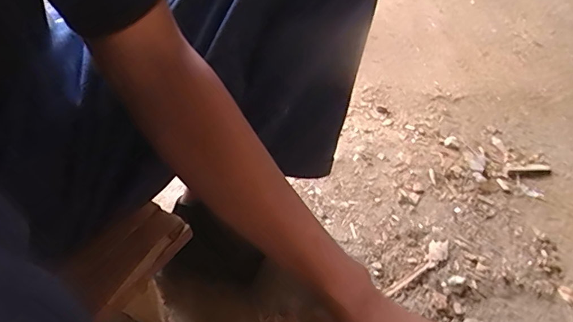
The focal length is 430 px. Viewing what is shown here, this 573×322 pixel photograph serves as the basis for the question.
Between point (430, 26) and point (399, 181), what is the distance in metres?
0.59

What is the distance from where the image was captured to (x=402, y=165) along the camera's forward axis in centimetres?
73.2

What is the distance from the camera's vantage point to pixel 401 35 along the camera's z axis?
1.05m

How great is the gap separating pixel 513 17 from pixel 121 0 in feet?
3.85

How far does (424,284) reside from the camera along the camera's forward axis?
0.59m

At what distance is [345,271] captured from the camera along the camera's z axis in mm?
318

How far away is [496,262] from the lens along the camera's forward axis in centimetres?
61.6

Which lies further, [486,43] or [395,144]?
[486,43]

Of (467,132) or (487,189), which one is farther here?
(467,132)

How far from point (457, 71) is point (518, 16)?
0.39 metres

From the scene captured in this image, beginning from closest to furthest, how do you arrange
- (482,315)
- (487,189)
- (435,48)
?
(482,315)
(487,189)
(435,48)

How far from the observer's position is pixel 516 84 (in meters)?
0.93

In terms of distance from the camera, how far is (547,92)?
2.979ft

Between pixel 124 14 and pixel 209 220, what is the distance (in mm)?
296

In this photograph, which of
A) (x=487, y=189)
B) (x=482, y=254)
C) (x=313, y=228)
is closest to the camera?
(x=313, y=228)

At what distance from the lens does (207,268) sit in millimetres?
575

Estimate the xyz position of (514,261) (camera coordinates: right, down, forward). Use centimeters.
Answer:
(33.3, 14.7, 61.6)

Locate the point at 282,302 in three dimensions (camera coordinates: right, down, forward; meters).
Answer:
(-0.004, 0.177, 0.550)

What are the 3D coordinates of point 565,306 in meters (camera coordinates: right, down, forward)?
(0.383, 0.200, 0.577)

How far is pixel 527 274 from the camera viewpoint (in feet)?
1.97

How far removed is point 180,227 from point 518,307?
0.46 meters

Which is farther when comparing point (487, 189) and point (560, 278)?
point (487, 189)

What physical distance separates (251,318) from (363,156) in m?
0.34
